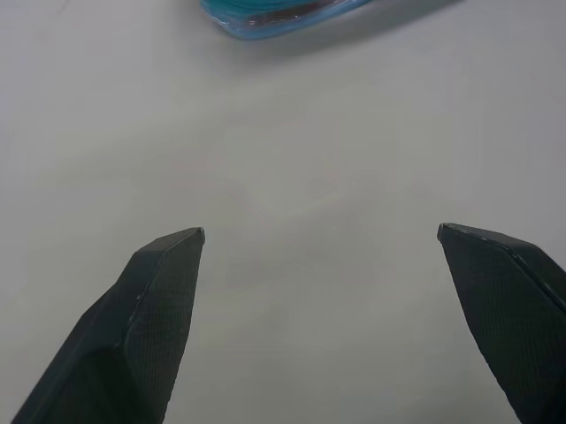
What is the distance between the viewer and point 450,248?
0.315 ft

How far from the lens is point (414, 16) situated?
18.0cm

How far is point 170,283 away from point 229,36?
17.8 cm

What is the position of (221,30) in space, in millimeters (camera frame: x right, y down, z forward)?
(-37, -110, 208)

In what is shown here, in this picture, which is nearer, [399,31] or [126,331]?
[126,331]

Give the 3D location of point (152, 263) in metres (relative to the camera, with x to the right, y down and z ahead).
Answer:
(-0.026, 0.010, 0.070)

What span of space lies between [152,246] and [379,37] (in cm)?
16.5

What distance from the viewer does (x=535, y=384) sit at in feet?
0.210

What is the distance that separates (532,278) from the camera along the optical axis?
6.5 cm

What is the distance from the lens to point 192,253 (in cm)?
9.2

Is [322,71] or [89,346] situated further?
[322,71]

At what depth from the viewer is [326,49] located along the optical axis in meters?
0.188

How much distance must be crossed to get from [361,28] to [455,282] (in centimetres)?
15.1

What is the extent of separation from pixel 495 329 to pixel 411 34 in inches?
6.14

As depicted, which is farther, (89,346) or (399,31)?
(399,31)

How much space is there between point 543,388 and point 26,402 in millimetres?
86

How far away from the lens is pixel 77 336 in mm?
58

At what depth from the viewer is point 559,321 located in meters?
0.059

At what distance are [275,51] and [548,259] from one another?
0.564 feet

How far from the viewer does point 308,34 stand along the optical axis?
0.637ft

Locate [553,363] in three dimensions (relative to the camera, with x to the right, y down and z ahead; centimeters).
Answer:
(4.7, 2.6, 6.0)
